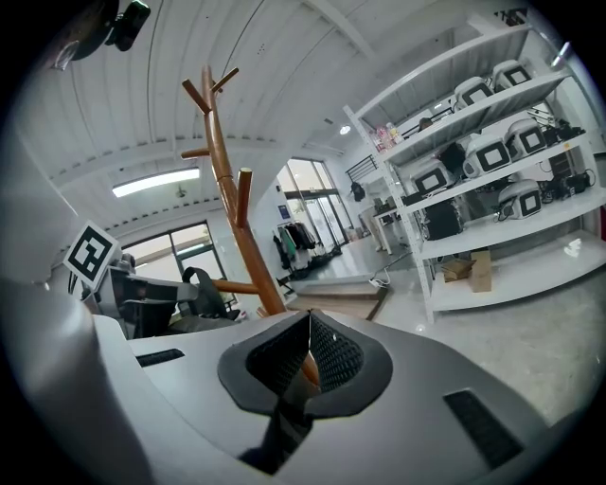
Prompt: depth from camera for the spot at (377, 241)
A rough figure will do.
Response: Estimated at 278 cm.

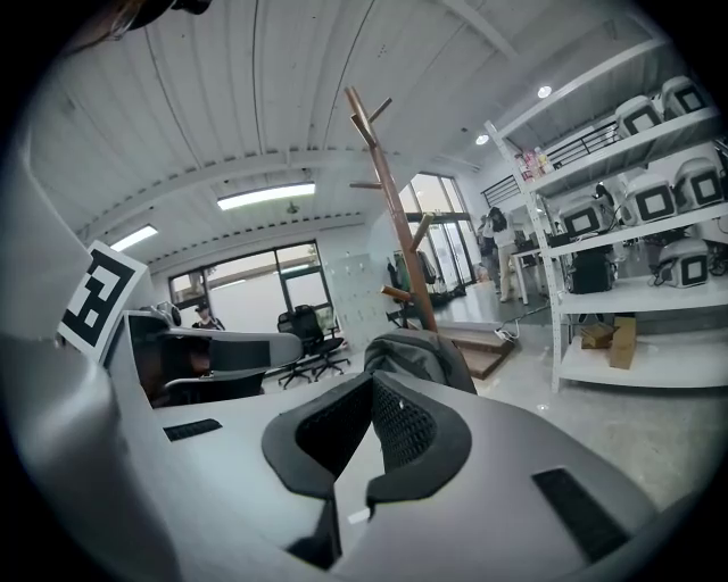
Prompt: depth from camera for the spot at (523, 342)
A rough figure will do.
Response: Estimated at 144 cm.

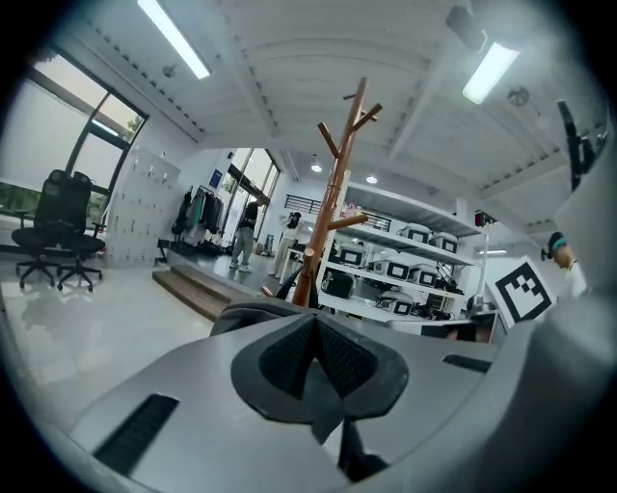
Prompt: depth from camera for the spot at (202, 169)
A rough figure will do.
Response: Estimated at 278 cm.

